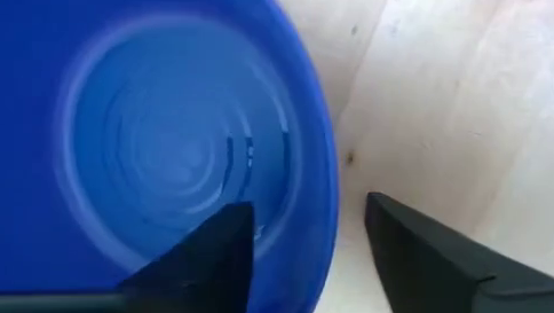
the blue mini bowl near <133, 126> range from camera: 12.7 cm
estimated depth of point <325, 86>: 10.9 cm
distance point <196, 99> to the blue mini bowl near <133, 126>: 2.6 cm
